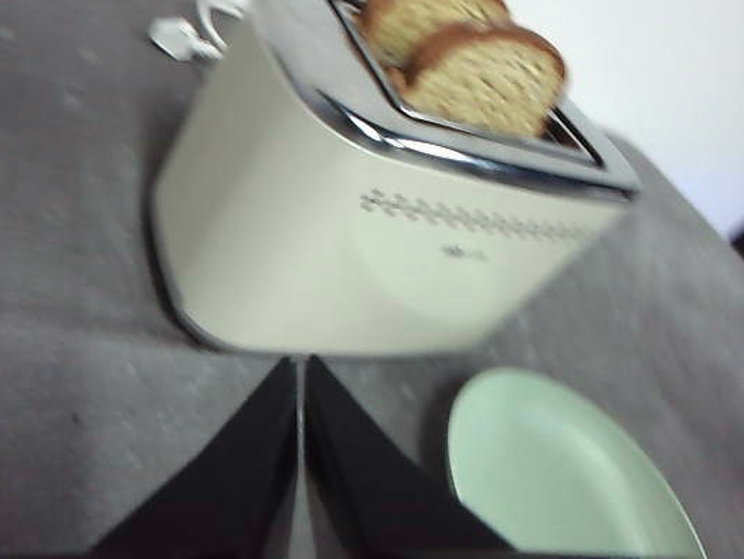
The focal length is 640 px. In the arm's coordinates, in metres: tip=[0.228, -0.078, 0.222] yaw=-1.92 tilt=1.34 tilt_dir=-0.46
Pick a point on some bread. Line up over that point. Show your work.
Bread: at (485, 81)
Where the gripper would land: below the picture
Error right in the picture ≈ 0.103 m
Error up in the picture ≈ 0.230 m
Picture right, in the arm's axes = (cos(yaw), sin(yaw)) = (cos(-1.92), sin(-1.92)) = (-0.342, -0.940)
Picture up, in the arm's axes = (-sin(yaw), cos(yaw)) = (0.940, -0.342)
Move = error right * picture right + error up * picture up = 0.103 * (-0.342, -0.940) + 0.230 * (0.940, -0.342) = (0.181, -0.175) m
New position = tip + move = (0.228, -0.078) + (0.181, -0.175) = (0.409, -0.253) m
Length of the move = sqrt(0.181^2 + (-0.175)^2) = 0.252 m
Lined up to begin with (within 0.02 m)? 0.252 >= 0.02, so no
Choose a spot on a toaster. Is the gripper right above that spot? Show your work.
Toaster: at (376, 234)
Where the gripper would land: below the picture
Error right in the picture ≈ 0.071 m
Error up in the picture ≈ 0.170 m
Picture right, in the arm's axes = (cos(yaw), sin(yaw)) = (cos(-1.92), sin(-1.92)) = (-0.342, -0.940)
Picture up, in the arm's axes = (-sin(yaw), cos(yaw)) = (0.940, -0.342)
Move = error right * picture right + error up * picture up = 0.071 * (-0.342, -0.940) + 0.170 * (0.940, -0.342) = (0.136, -0.125) m
New position = tip + move = (0.228, -0.078) + (0.136, -0.125) = (0.364, -0.203) m
Length of the move = sqrt(0.136^2 + (-0.125)^2) = 0.185 m
Lined up (within 0.02 m)? 0.185 >= 0.02, so no
